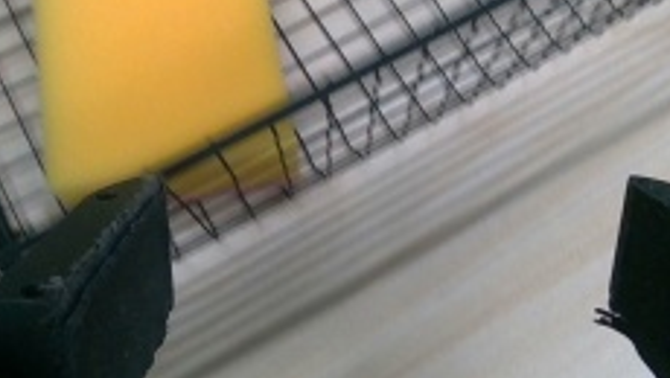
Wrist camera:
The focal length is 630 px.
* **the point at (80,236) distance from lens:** 7.6 cm
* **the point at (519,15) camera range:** 22.0 cm
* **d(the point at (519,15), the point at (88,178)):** 15.2 cm
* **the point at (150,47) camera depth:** 18.3 cm
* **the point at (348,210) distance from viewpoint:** 20.4 cm
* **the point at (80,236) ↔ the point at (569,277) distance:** 16.2 cm
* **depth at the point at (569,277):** 19.8 cm
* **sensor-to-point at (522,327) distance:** 19.5 cm
